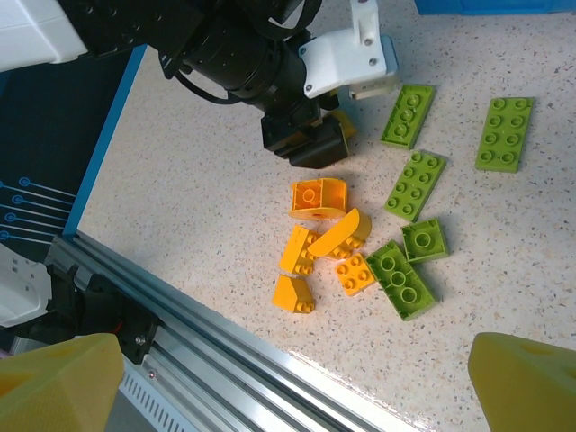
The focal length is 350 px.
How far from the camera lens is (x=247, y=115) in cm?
49.4

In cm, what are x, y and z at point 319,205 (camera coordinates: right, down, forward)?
(3.0, -1.4, 35.9)

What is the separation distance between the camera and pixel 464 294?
28.9cm

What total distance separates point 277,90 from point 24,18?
166 mm

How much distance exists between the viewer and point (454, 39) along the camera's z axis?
349 mm

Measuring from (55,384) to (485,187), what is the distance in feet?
1.055

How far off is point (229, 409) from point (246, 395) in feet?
0.094

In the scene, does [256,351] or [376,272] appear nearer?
[376,272]

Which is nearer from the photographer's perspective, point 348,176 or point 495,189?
point 495,189

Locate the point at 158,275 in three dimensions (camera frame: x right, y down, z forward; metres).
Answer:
(-0.191, 0.082, 0.515)

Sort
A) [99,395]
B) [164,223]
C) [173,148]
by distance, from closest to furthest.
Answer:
[99,395], [164,223], [173,148]

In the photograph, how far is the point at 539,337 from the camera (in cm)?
25.6

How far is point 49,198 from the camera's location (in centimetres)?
72.0

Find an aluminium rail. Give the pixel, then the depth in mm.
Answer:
[207,351], 431 mm

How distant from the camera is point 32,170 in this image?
685 millimetres

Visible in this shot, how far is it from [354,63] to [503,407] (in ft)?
0.867

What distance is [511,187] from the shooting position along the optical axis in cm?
29.0

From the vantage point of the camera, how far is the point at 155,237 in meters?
0.543
